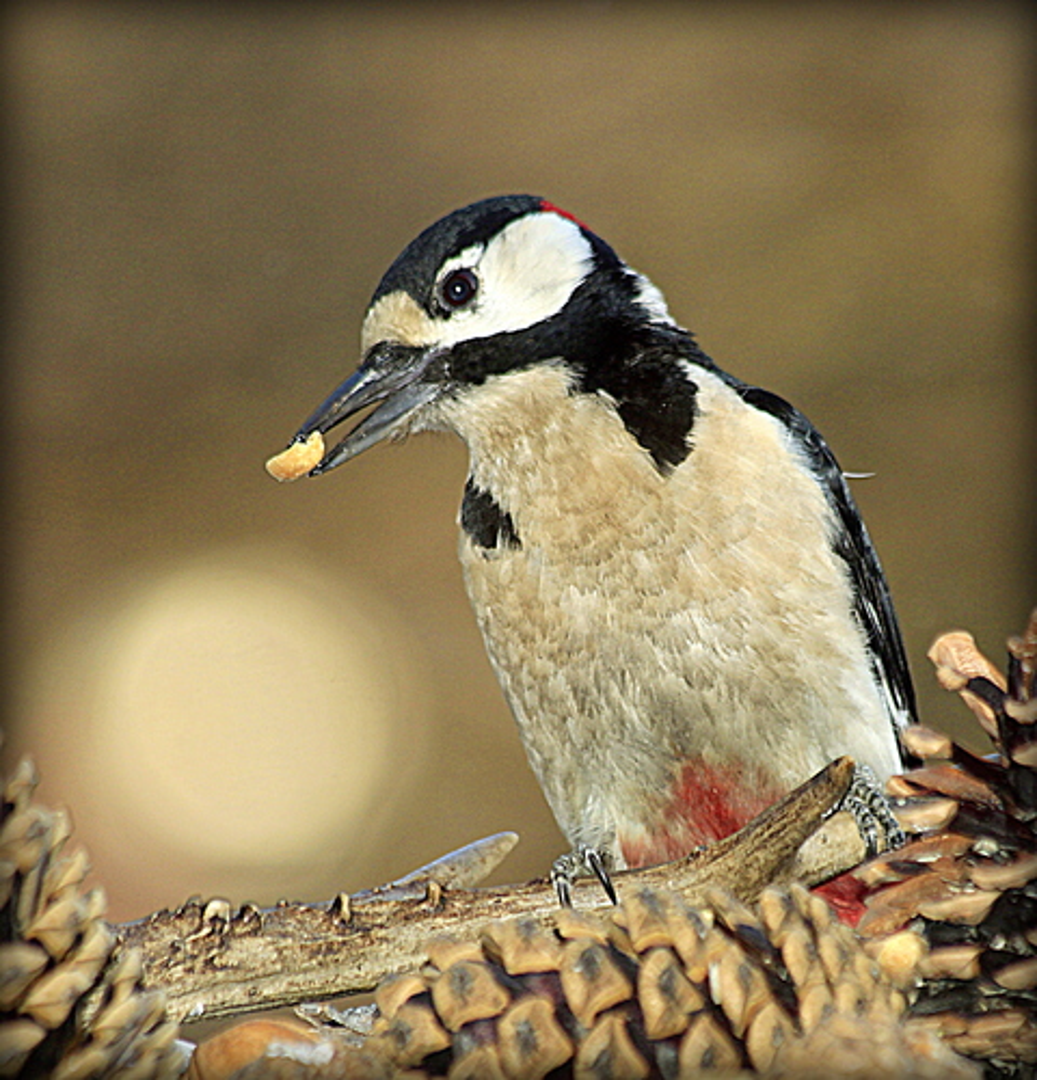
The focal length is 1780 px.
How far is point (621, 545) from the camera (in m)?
0.270
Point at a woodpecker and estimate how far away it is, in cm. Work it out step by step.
Position in the image: (629, 532)
Edges: (435, 227), (785, 791)
Size in the image = √((785 - 435)² + (791 - 227)²) = 664 px
True size ≈ 10.5 cm
Distance from the camera = focal length × true size / size in the image = 1780 × 10.5 / 664 = 28.1 cm
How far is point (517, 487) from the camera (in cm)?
28.3
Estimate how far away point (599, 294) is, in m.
0.295
